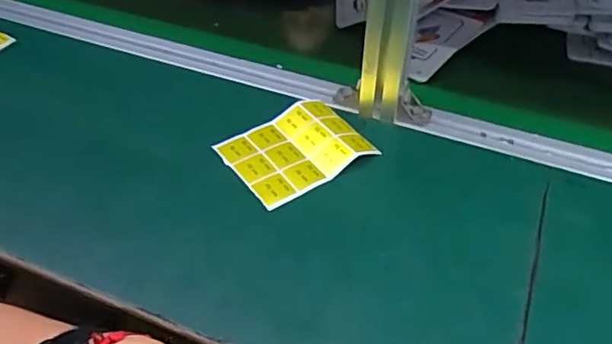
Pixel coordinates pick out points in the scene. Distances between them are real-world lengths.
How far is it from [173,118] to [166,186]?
0.352ft

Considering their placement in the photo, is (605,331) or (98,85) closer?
(605,331)

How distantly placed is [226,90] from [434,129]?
23.6 centimetres

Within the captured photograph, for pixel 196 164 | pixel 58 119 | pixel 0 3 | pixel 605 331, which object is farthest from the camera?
pixel 0 3

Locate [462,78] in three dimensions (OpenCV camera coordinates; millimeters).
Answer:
(186, -112, 660)

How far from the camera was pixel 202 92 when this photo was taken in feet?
2.09

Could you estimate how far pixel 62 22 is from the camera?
0.72m

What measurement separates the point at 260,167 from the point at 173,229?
9.8cm

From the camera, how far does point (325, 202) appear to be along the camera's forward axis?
0.51 m

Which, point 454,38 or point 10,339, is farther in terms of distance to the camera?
point 454,38

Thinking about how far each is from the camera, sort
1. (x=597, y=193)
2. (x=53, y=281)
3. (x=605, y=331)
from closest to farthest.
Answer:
(x=605, y=331) → (x=53, y=281) → (x=597, y=193)

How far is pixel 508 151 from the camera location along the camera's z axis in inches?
21.73

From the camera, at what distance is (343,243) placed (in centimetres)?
47.6

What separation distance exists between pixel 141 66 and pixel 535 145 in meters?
0.45

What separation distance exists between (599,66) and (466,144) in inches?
9.65

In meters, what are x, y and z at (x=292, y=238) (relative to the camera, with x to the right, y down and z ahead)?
(-0.012, 0.058, 0.479)

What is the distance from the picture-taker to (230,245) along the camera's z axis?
0.47 metres

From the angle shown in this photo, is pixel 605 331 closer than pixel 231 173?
Yes

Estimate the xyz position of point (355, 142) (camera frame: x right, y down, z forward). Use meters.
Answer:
(0.049, -0.029, 0.542)

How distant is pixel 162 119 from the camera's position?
0.63 meters

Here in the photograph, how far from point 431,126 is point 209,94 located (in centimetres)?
25.0

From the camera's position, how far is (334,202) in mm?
506

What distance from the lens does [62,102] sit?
0.64m
